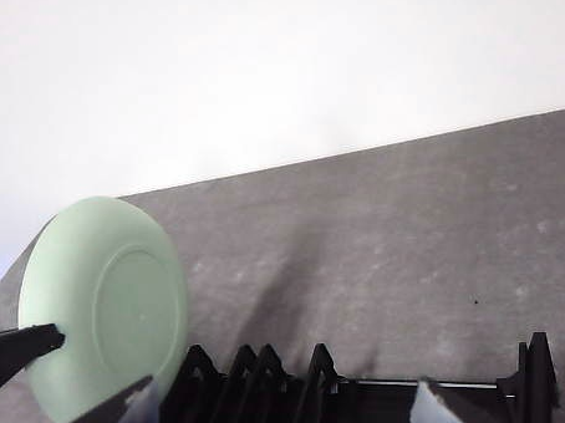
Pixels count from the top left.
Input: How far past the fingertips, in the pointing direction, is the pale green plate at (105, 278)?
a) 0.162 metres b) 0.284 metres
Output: b
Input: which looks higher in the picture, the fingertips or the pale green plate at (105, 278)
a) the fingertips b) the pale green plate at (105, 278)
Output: b
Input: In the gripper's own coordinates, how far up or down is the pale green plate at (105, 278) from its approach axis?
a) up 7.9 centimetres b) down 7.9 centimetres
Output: b
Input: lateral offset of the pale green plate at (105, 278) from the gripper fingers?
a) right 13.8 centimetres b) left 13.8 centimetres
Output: b
